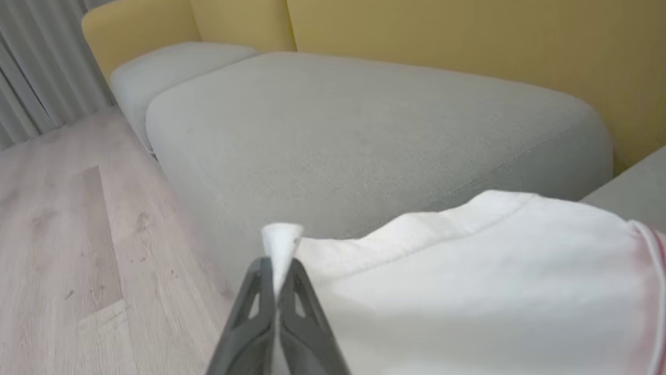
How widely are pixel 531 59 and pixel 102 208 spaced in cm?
142.1

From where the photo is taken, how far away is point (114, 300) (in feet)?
2.917

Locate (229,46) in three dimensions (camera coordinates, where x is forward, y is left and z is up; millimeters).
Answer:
(1714, 463, 626)

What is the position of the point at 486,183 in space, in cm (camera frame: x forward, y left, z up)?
(49.6, -18.4, 0.3)

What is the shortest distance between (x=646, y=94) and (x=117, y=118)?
276.9 centimetres

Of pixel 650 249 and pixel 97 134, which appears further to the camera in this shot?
pixel 97 134

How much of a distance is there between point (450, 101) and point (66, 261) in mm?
1189

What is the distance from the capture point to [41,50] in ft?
8.449

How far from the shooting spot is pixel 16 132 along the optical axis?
2.597m

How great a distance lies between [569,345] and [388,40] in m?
0.910

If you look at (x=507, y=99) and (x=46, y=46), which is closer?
(x=507, y=99)

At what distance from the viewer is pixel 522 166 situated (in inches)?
20.52

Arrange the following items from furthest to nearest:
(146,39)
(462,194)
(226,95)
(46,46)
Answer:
(46,46) → (146,39) → (226,95) → (462,194)

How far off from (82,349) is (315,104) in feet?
2.478

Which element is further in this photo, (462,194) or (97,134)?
(97,134)

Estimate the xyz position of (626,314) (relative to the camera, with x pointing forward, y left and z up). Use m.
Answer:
(0.251, -0.184, -0.080)

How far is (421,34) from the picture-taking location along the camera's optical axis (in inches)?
36.36

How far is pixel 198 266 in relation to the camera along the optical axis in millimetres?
958

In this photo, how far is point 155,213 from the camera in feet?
4.112

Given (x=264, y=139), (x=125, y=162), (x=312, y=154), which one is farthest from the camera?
(x=125, y=162)

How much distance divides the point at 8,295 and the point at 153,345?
2.138ft

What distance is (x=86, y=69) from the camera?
2.774 m

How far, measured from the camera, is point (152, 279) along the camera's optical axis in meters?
0.941
